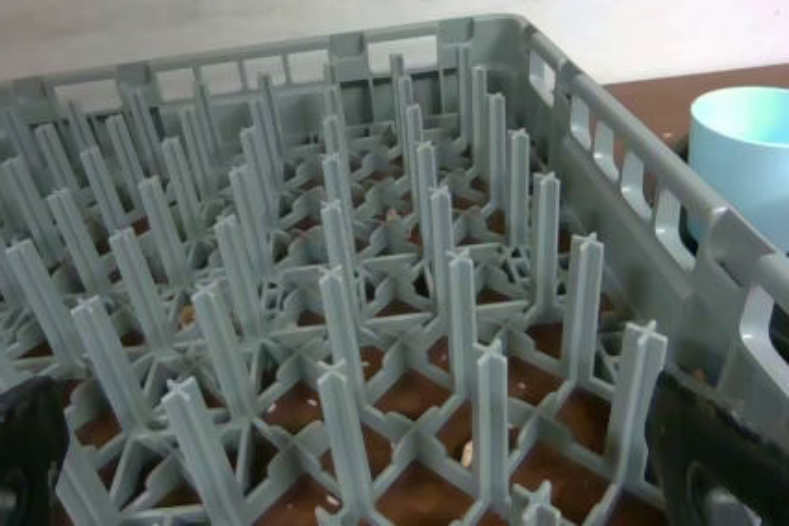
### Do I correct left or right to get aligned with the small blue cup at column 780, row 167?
Right, as far as I can tell.

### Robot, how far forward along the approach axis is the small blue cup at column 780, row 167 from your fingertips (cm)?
21.2 centimetres from the fingertips.

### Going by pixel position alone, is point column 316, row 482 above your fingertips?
No.

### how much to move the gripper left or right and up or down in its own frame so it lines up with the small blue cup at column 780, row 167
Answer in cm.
Shift 21.6 centimetres to the right and 5.1 centimetres down.

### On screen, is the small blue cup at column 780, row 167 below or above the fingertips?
In the shot, the small blue cup at column 780, row 167 is above the fingertips.

